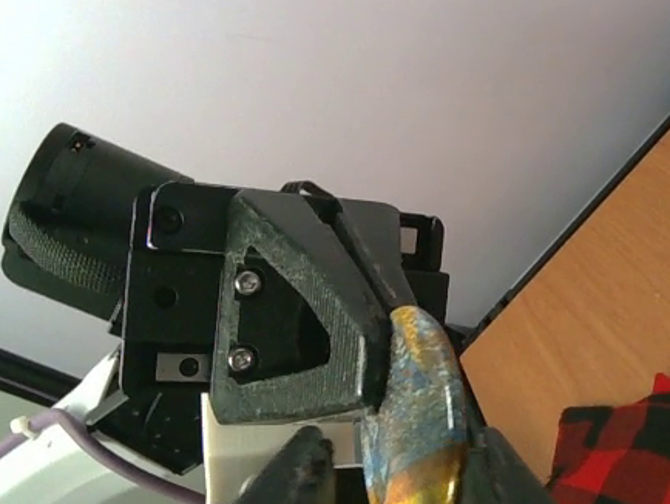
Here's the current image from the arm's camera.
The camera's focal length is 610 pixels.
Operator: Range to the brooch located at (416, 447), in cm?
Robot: 9.7 centimeters
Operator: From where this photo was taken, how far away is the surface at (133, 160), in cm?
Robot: 25.6 centimeters
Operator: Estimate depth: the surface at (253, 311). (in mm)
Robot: 168 millimeters
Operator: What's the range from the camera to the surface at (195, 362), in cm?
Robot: 19.2 centimeters
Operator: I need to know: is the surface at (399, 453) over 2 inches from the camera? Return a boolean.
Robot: True
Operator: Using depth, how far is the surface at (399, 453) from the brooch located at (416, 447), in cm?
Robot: 0.6 centimeters
